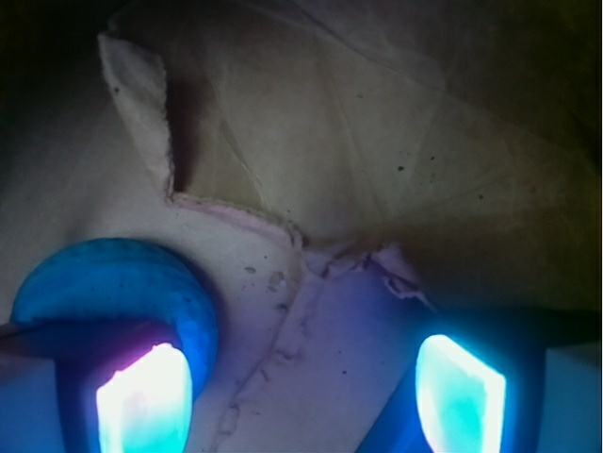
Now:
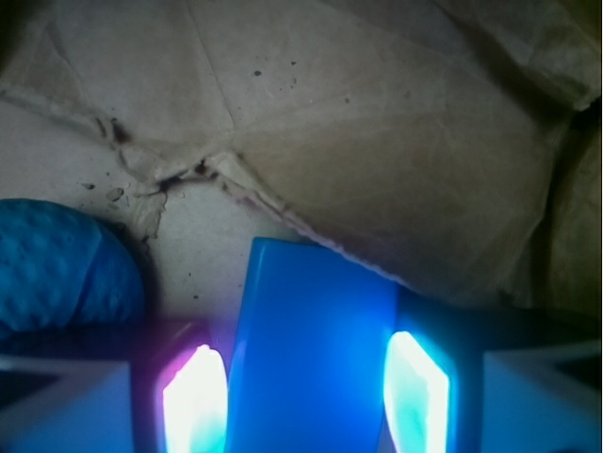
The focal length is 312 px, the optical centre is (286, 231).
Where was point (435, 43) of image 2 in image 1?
[558, 139]
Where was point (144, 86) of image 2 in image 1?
[310, 186]
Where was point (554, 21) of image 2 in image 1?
out of view
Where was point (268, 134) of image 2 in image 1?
[415, 228]
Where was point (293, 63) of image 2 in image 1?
[432, 158]
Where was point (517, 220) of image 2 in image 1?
out of view
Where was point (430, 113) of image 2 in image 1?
[553, 207]
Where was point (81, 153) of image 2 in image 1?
[245, 240]
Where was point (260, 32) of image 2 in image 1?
[405, 129]
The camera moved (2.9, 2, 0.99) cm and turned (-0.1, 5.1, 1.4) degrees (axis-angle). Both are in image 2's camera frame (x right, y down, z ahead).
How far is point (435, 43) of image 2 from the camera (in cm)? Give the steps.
Match in image 1: (558, 139)
Lens distortion: too large to triangulate
Estimated depth ~ 7.5 cm
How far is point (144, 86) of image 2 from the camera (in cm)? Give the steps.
Match in image 1: (310, 186)
Lens distortion: small
With the camera's turn undone = (310, 186) rotated by (0.1, -5.1, -1.4) degrees = (281, 185)
Parallax in x = 281 - 144 = 137 px
Pixels from centre = 281 - 286 = -5 px
Depth = (focal length * move right - pixels from centre * move ahead) / parallax = (312 * 2.9 - (-5) * 0.99) / 137 = (904.8 - (-4.95)) / 137 = 909.75 / 137 = 6.6 cm
